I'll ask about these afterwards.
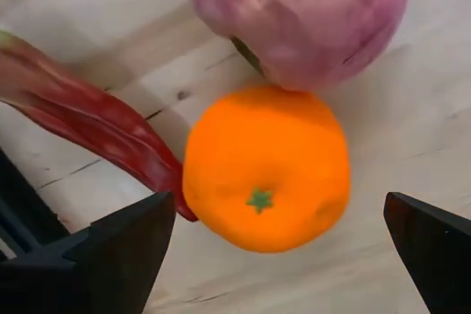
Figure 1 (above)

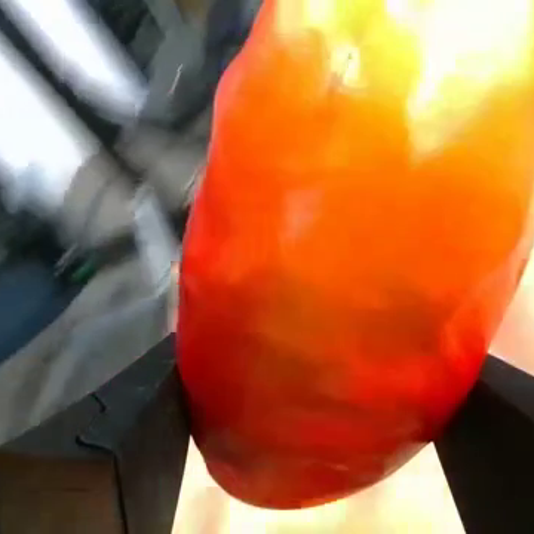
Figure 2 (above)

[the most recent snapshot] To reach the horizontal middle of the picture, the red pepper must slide left.
